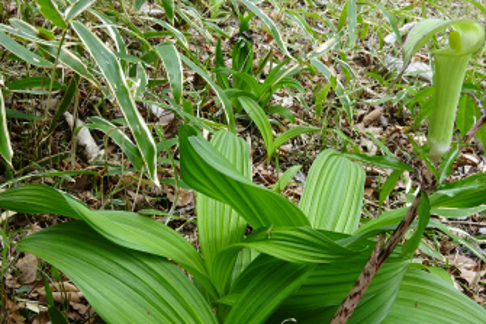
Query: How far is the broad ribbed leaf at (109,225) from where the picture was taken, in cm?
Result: Looks like 47.4 cm.
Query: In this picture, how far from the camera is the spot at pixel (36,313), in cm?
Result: Depth: 59.9 cm.
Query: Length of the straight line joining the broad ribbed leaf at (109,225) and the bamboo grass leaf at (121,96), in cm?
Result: 12.4 cm
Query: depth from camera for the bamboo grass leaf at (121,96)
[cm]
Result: Looks like 51.8 cm.
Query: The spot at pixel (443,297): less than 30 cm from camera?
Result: no
